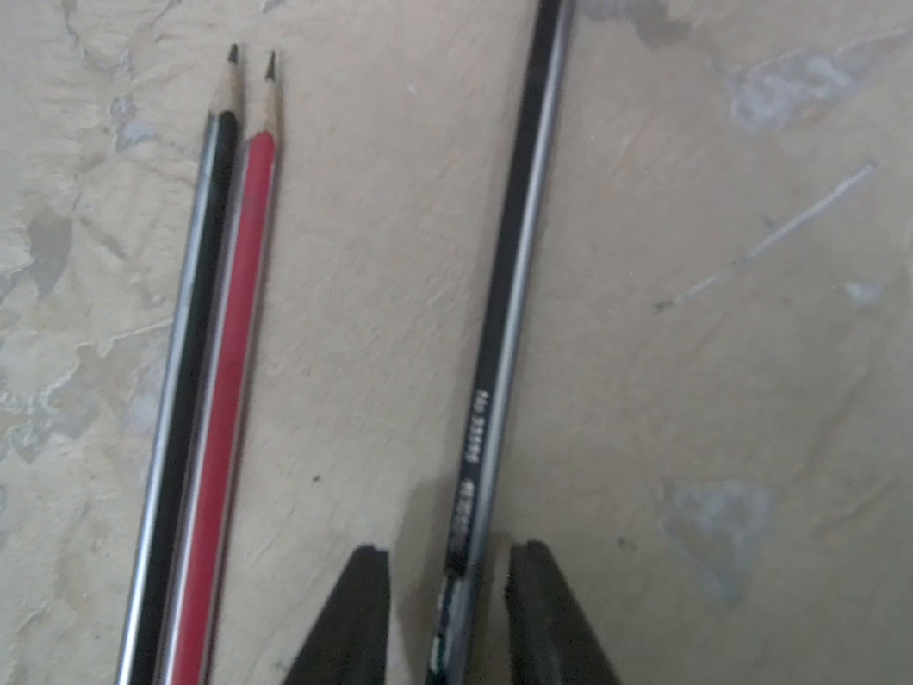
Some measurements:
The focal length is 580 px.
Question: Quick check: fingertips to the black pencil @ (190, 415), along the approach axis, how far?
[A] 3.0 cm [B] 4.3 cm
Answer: A

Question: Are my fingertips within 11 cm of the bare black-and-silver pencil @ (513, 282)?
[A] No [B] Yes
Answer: B

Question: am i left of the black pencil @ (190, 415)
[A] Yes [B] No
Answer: B

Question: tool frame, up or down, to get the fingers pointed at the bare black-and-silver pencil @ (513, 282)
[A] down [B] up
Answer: B

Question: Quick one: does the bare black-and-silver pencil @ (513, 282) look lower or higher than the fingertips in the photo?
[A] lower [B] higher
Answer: B

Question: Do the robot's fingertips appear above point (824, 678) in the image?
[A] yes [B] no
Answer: A

